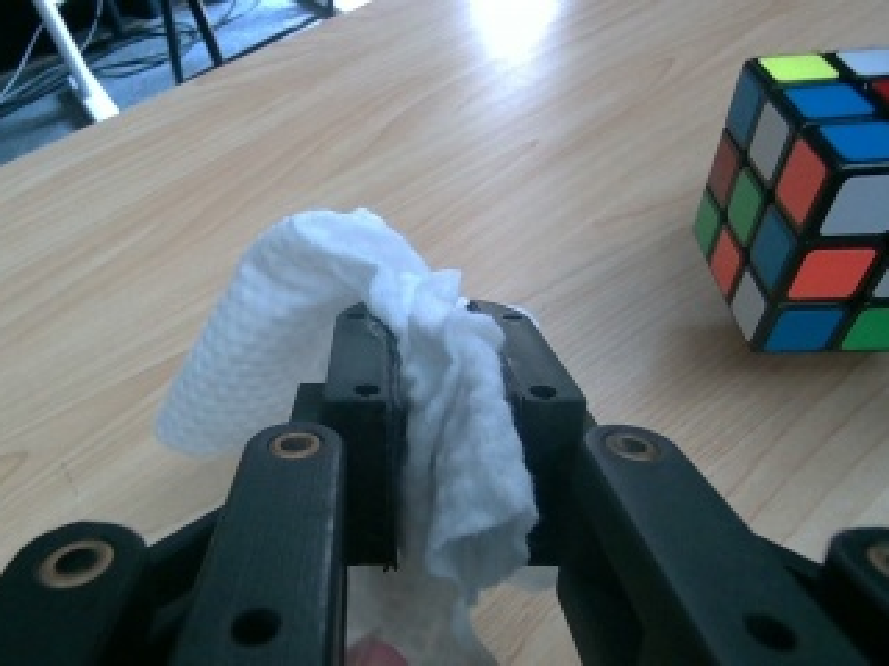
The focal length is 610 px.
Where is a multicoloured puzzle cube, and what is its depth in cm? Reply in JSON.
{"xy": [832, 192], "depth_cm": 12.3}
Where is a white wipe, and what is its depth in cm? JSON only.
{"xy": [329, 259], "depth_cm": 11.3}
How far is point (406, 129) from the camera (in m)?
0.302
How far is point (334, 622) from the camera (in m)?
0.049
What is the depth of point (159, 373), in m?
0.225
